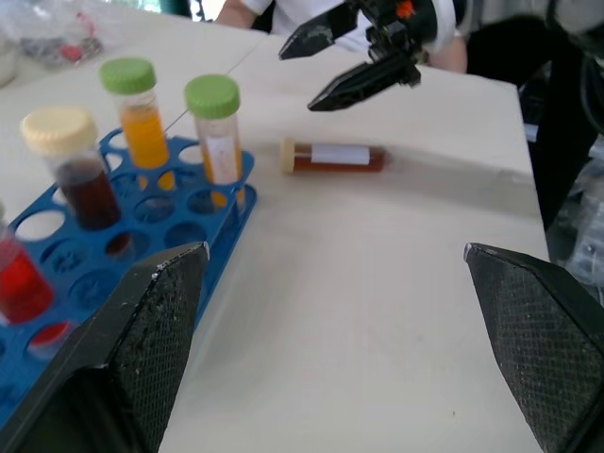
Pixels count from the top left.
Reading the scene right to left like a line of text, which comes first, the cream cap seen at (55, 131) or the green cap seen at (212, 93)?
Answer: the green cap
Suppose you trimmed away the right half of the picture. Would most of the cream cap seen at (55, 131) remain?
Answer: yes
